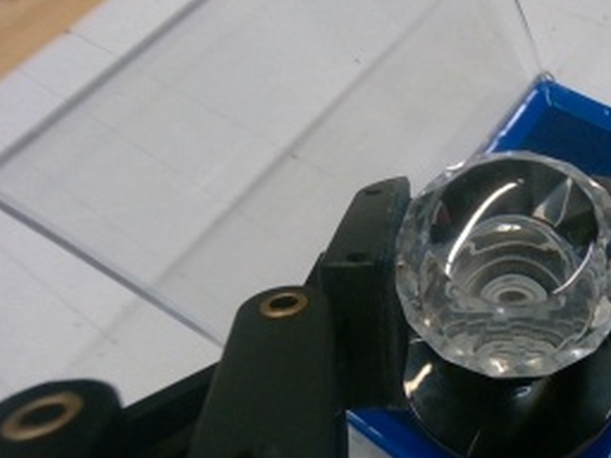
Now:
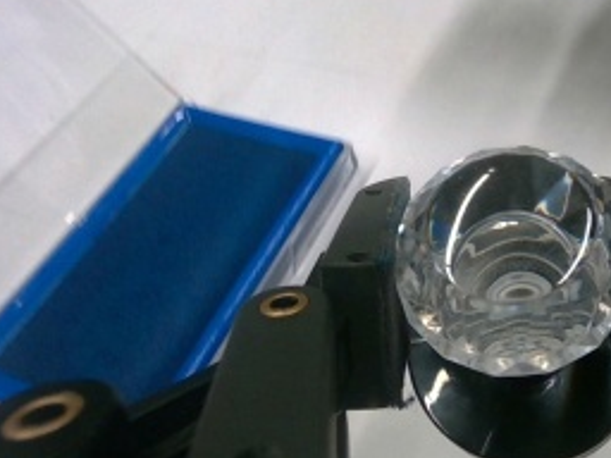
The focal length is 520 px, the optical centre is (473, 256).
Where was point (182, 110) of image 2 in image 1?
[540, 85]
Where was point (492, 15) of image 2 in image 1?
out of view
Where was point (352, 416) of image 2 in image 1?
out of view
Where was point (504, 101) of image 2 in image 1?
out of view
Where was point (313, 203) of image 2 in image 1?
out of view
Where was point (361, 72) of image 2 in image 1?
out of view
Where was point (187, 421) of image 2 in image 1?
on the gripper
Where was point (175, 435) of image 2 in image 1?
on the gripper
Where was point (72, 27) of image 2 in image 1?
out of view
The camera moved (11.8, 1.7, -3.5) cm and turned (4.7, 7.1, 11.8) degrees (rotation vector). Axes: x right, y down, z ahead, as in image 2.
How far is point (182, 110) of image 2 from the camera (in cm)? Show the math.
In image 1: (540, 85)
Lens distortion: small
With the camera's turn undone = (540, 85) rotated by (-4.7, -7.1, -11.8) degrees = (444, 128)
Parallax in x = 444 - 182 = 262 px
Pixels from centre = 444 - 473 = -29 px
Depth = (focal length · move right - pixels from centre · move ahead) / parallax = (520 · 11.8 - (-29) · (-3.5)) / 262 = (6136 - 101.5) / 262 = 6034.5 / 262 = 23.0 cm
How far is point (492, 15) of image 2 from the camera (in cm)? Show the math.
In image 1: out of view, so can't triangulate
Depth by eye ≈ 26.8 cm
